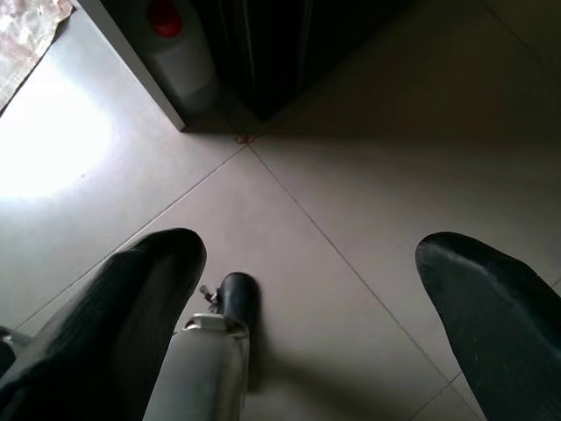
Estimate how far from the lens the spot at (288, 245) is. About 26 in
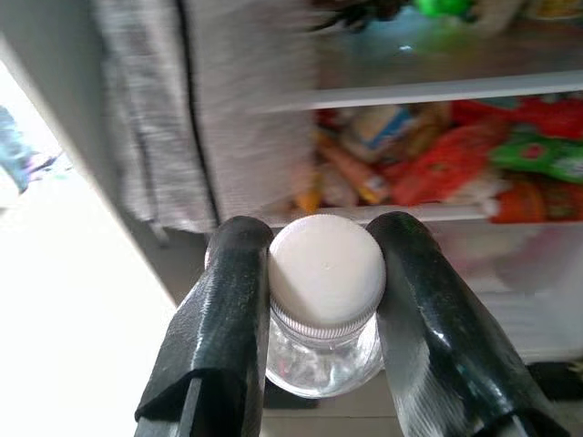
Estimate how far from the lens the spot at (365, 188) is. About 20 in
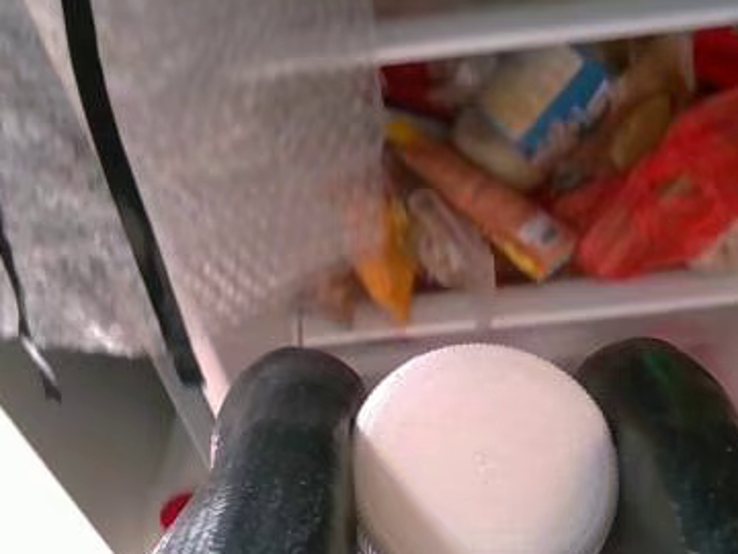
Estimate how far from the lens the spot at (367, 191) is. About 18 in
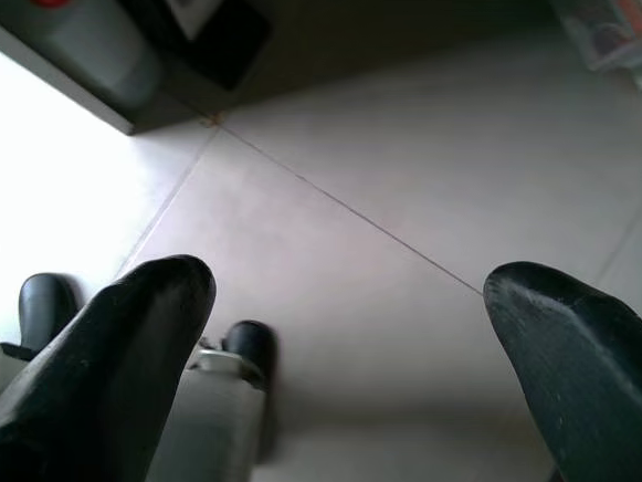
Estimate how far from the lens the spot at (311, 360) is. About 25 in
